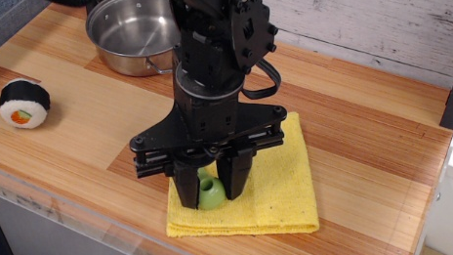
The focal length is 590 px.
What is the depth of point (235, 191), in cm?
41.1
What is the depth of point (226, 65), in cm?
32.1
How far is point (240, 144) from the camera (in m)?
0.384
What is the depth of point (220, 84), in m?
0.327
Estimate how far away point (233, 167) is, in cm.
39.4
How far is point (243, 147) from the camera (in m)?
0.383
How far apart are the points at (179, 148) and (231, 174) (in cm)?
4.8
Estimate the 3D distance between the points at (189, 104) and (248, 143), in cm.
5.7
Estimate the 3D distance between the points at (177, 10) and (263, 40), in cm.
5.0
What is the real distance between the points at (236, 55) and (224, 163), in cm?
12.5
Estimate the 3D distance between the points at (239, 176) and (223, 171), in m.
0.030
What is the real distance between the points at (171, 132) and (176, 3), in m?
0.090
